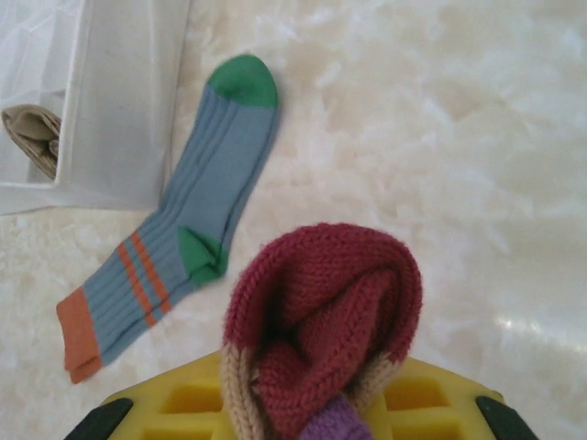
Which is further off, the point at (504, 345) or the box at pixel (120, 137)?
The box at pixel (120, 137)
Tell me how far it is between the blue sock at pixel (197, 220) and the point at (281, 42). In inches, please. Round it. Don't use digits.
Seven inches
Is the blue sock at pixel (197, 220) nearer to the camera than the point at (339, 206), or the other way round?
The point at (339, 206)
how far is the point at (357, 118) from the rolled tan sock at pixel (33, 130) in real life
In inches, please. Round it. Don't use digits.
Ten inches
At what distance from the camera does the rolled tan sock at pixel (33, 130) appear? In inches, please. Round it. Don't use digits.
Eleven inches
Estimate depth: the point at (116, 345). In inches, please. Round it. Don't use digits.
Thirteen inches
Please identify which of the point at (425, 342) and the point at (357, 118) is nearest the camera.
The point at (425, 342)
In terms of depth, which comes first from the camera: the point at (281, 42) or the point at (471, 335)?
The point at (471, 335)
